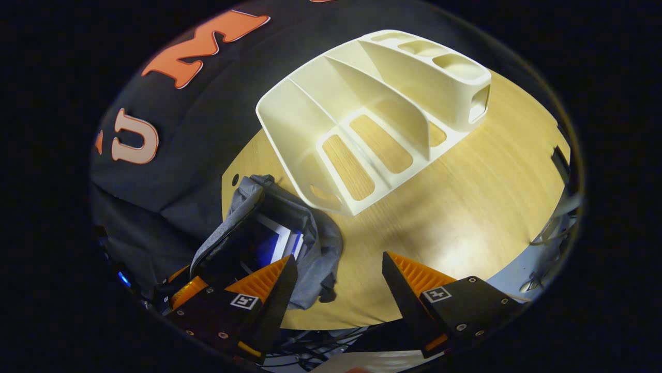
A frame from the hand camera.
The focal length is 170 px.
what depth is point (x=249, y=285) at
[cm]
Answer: 8.4 cm
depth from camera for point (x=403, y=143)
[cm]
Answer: 27.3 cm
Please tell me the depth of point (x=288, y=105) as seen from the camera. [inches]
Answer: 10.4 in
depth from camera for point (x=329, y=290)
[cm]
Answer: 25.9 cm
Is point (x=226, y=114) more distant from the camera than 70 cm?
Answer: no
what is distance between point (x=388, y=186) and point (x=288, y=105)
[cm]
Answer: 24.8 cm
